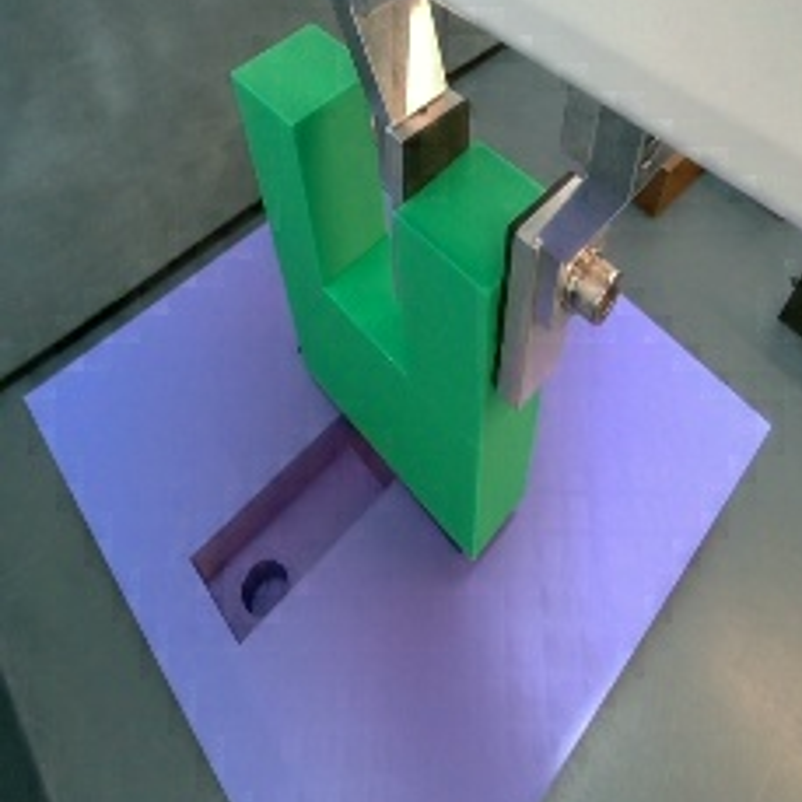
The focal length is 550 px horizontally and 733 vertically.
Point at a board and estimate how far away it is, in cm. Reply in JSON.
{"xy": [614, 614], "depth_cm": 19.9}
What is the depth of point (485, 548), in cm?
20.9
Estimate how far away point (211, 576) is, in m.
0.22
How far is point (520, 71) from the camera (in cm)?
44.8
